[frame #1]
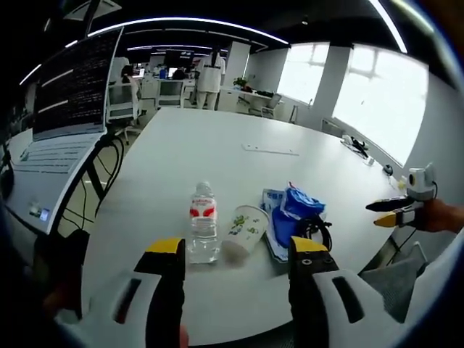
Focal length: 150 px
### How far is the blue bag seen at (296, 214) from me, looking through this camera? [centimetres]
34.0 cm.

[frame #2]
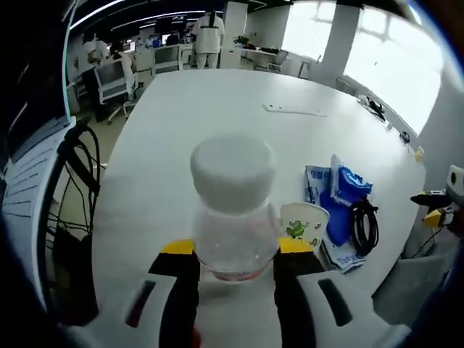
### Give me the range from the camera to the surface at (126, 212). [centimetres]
20.0 cm.

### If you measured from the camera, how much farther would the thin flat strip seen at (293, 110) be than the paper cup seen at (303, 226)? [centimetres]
33.6 cm.

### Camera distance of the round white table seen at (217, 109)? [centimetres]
42.8 cm.

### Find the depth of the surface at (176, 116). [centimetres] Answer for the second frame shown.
38.4 cm.

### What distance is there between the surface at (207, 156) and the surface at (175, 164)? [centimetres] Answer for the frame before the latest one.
12.0 cm.

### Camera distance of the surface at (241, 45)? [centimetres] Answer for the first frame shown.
437.6 cm.

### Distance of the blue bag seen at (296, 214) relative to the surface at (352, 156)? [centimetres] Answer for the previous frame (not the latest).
113.3 cm.

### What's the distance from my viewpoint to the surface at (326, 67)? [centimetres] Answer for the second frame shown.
215.3 cm.

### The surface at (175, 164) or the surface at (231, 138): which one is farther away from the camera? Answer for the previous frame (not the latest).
The surface at (231, 138).

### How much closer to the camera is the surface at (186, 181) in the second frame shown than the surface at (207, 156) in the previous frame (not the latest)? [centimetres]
26.0 cm.

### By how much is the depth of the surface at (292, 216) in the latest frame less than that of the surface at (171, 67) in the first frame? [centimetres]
217.8 cm.

